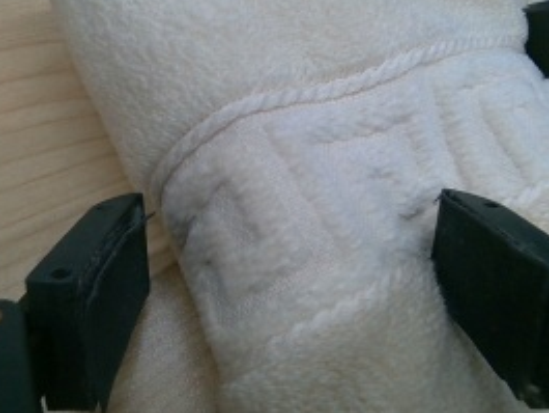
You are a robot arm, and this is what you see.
Tell me: the point at (79,25) or the point at (21,146), which is nearer the camera? Reply in plain English. The point at (79,25) is closest.
Is the point at (249,376) nearer to the camera than the point at (175,343), or the other way round? Reply in plain English. The point at (249,376) is closer.
Estimate depth: the point at (315,347). A rough figure will do. Reply in plain English. Depth: 8 centimetres.
Nearer to camera: the point at (315,40), or the point at (293,376)? Reply in plain English. That would be the point at (293,376).
